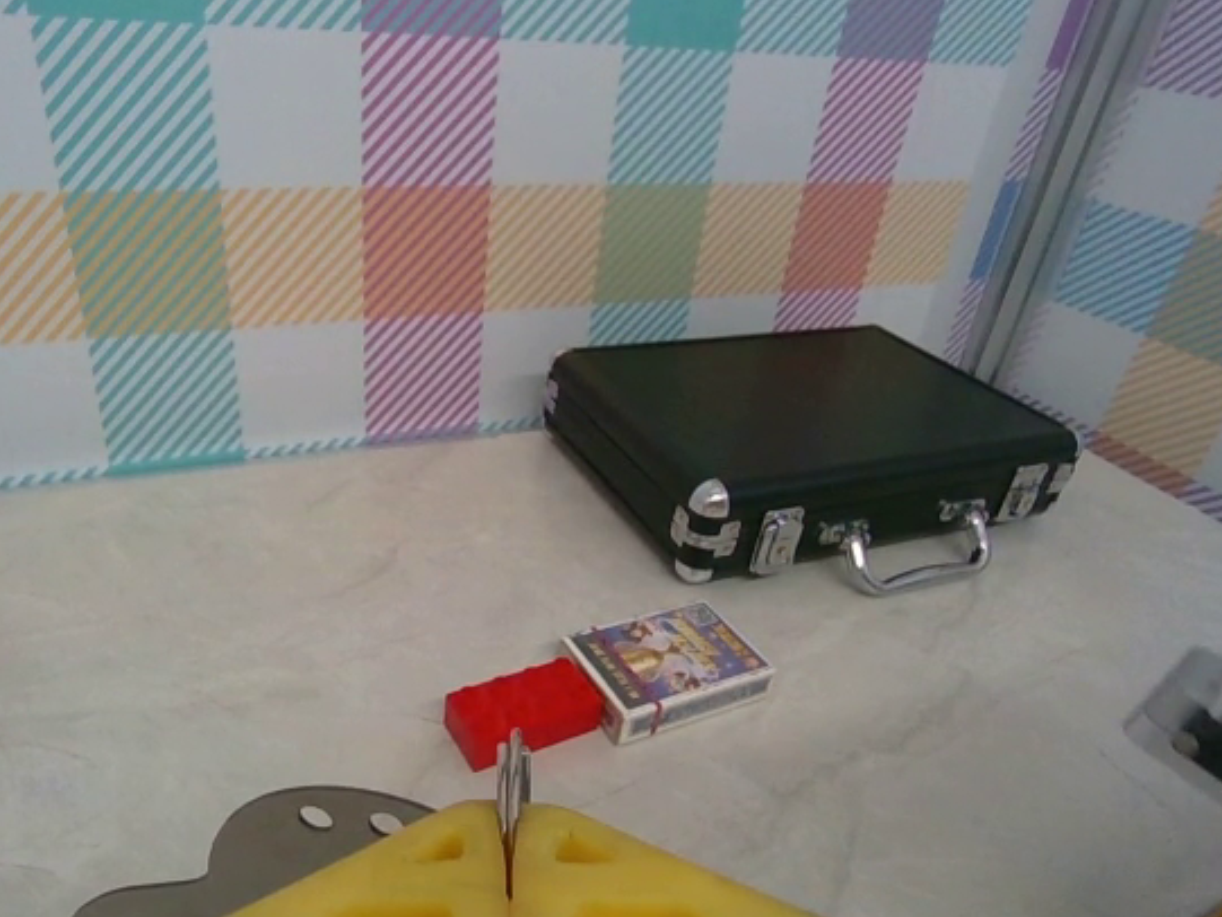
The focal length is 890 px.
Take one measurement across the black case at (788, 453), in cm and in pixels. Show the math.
True size ~ 31.2 cm
Endpoints: (590, 469), (1072, 431)
Apparent size = sqrt((1072 - 590)**2 + (469 - 431)**2) = 483 px
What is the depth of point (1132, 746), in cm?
42.4
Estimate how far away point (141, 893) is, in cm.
32.1
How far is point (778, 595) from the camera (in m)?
0.51
